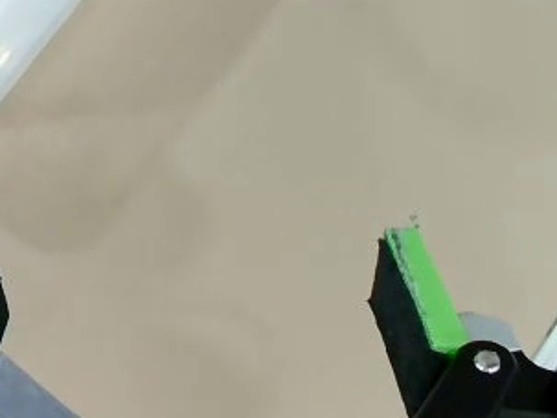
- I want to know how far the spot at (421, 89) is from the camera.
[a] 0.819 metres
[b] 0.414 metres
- b
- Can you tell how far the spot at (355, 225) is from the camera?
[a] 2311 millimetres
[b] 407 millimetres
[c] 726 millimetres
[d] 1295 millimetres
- b
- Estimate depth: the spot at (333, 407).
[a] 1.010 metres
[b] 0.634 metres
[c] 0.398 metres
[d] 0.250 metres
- c
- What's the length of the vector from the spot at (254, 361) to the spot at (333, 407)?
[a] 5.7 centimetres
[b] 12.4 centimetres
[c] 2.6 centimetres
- a
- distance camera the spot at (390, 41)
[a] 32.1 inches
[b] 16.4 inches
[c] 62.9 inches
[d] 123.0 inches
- b
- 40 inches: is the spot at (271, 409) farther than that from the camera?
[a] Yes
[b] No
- b
